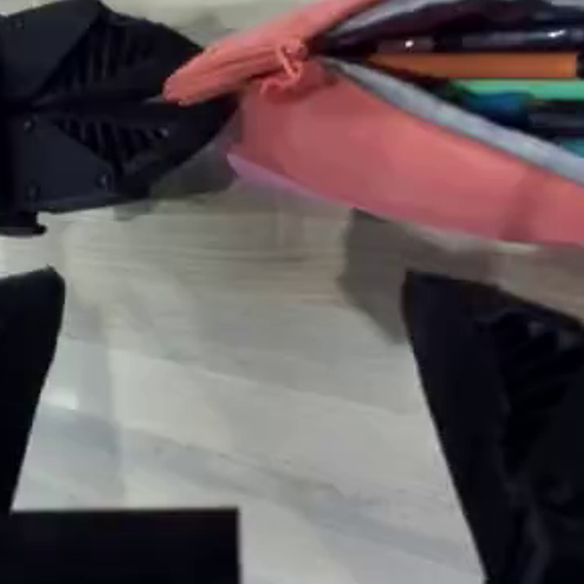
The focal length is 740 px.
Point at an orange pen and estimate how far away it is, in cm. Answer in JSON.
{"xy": [461, 65], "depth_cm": 28.9}
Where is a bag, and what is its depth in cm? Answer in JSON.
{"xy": [443, 167], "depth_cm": 26.3}
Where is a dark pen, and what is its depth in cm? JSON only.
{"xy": [524, 37], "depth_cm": 27.6}
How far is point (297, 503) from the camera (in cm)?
38.9
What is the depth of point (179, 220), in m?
0.417
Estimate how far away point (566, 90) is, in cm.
27.6
